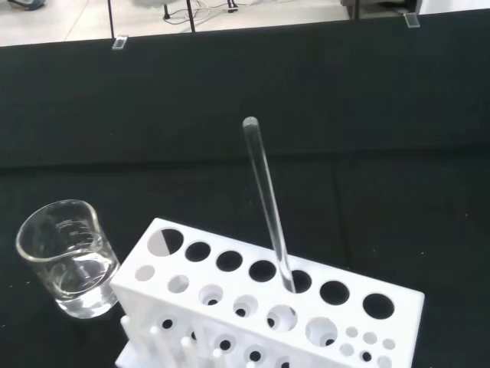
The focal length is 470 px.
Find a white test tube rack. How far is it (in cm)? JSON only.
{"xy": [203, 307], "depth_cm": 34.5}
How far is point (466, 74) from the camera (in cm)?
66.3
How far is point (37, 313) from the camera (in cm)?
45.6
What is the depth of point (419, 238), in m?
0.476
